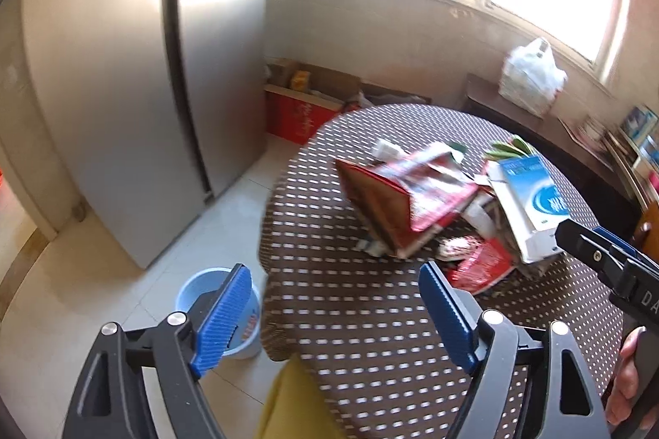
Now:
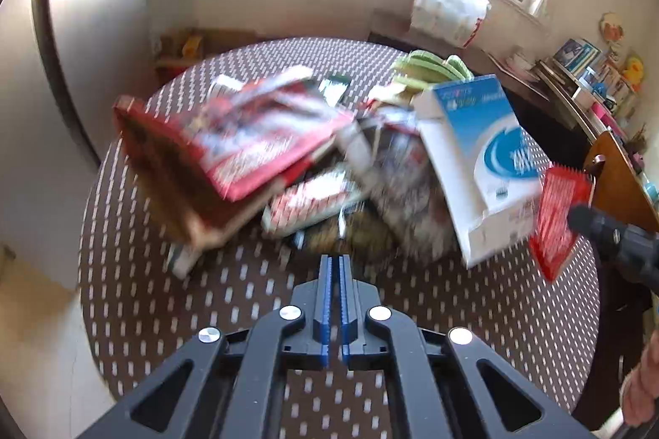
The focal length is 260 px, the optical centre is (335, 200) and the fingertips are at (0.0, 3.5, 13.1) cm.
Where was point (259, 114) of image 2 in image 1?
[421, 177]
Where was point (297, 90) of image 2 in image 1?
[441, 162]
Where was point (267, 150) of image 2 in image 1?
[430, 203]
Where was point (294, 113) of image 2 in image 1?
[441, 178]
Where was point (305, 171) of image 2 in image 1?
[450, 220]
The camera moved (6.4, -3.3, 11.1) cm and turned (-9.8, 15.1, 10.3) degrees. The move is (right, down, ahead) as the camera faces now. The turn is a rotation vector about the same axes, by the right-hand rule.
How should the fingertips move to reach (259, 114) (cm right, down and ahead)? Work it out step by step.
Same point in image 1: (421, 177)
Lens distortion: too large to triangulate
Estimated depth ≈ 18.9 cm
Right of the camera ≈ -5.9 cm
Down from the camera ≈ -6.7 cm
From the fingertips = (right, down, depth) - fingertips = (-5.9, -6.7, 18.9) - (0.0, 3.5, 13.1) = (-5.9, -10.2, 5.8) cm
Is that point where the fingertips would close? no
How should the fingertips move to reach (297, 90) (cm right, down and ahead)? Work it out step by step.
Same point in image 1: (441, 162)
Lens distortion: too large to triangulate
Estimated depth ≈ 21.2 cm
Right of the camera ≈ -3.3 cm
Down from the camera ≈ -9.6 cm
From the fingertips = (right, down, depth) - fingertips = (-3.3, -9.6, 21.2) - (0.0, 3.5, 13.1) = (-3.3, -13.1, 8.1) cm
Is that point where the fingertips would close? no
